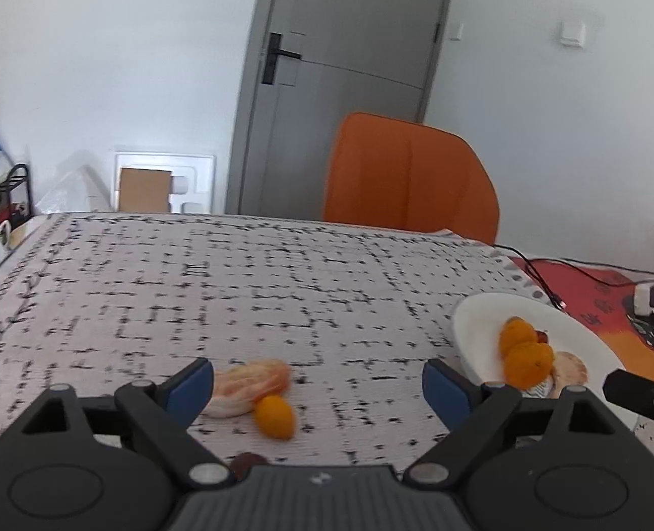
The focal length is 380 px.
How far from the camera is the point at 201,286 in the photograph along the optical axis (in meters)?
0.34

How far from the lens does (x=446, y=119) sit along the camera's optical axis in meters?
1.54

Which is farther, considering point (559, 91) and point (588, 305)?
point (559, 91)

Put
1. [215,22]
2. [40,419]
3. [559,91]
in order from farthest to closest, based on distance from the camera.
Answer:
[215,22], [559,91], [40,419]

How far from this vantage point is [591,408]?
7.4 cm

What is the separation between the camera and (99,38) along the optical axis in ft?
3.82

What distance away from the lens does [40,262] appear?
12.11 inches

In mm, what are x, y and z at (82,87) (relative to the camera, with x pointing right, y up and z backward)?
(-1063, 789, -1247)

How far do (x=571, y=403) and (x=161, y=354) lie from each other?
0.819 ft

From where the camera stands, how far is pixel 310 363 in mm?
276

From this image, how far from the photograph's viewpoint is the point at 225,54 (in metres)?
1.37

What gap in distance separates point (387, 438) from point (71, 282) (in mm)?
305

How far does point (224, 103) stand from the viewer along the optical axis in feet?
4.85

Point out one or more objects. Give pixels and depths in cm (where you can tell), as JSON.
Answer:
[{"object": "dark fruit", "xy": [245, 463]}, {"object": "orange chair", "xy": [409, 180], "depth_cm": 84.7}, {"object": "small orange fruit", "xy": [274, 416], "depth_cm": 20.6}]

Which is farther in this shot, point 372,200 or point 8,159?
point 8,159

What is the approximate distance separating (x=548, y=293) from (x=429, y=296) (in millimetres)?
212

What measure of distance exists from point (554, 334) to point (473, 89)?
1339 mm

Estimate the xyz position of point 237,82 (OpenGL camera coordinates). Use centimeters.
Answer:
(-38.1, 79.0, -144.8)
